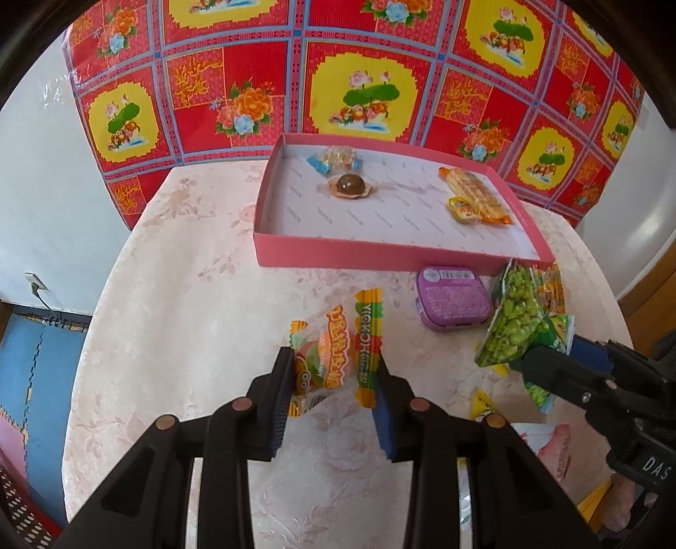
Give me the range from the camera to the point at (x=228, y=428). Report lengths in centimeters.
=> 6.4cm.
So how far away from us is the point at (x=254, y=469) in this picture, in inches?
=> 4.3in.
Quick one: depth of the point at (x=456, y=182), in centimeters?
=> 25.9cm.
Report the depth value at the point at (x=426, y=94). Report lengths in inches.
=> 8.3in.
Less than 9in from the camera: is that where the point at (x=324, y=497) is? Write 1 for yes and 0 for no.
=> 1
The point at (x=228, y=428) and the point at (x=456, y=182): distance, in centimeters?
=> 31.4cm.
